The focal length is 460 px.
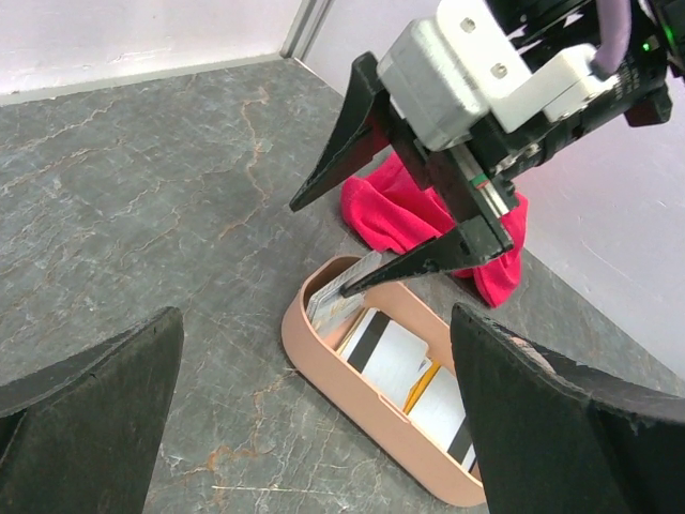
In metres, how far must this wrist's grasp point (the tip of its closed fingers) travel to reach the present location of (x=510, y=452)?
0.069

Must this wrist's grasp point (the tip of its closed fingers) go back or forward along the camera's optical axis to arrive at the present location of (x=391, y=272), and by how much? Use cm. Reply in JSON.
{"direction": "forward", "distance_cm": 12.0}

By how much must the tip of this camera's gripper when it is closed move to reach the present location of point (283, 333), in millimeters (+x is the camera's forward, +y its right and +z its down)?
(156, -31, 32)

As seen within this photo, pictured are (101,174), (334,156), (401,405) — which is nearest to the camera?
(334,156)

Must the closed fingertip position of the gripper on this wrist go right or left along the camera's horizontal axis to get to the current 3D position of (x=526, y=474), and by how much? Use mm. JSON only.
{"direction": "right", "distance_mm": 47}

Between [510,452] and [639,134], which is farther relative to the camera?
[639,134]

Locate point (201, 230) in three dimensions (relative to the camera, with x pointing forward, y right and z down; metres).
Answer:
(0.354, -0.110, -0.020)

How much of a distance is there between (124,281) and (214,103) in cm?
25.2

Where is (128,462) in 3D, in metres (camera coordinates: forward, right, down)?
(0.103, -0.049, 0.047)

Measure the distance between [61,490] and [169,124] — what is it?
1.289ft

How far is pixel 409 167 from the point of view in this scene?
0.295m

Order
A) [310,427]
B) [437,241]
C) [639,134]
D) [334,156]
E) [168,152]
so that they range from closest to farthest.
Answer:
[437,241]
[334,156]
[310,427]
[168,152]
[639,134]

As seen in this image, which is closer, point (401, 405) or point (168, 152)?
point (401, 405)

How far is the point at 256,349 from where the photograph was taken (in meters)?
0.311

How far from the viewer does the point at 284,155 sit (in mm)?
475

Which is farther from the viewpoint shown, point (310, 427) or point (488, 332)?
point (310, 427)

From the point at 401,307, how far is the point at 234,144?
9.03 inches

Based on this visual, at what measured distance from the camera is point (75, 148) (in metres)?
0.344

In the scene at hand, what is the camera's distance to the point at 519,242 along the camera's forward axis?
0.454 metres

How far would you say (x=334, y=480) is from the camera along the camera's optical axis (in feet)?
0.914

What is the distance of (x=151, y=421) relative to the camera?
11.7 cm

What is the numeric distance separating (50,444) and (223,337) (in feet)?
0.768

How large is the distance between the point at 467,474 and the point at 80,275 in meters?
0.265

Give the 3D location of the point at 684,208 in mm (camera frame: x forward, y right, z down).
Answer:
(547, 392, -56)

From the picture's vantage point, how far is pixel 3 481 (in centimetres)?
6.2

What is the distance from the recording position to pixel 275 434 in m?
0.278
